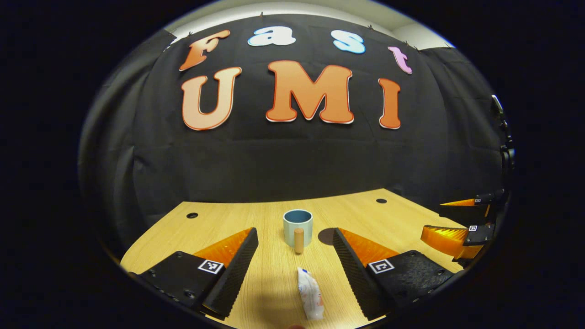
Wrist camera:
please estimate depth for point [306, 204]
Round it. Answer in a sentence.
Point [306, 204] appears at a camera distance of 25 inches.
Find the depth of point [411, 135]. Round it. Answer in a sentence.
The estimated depth of point [411, 135] from the camera is 26 inches.
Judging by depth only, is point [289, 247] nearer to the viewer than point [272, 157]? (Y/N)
Y
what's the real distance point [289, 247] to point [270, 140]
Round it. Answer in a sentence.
The straight-line distance between point [289, 247] and point [270, 140] is 19 inches.
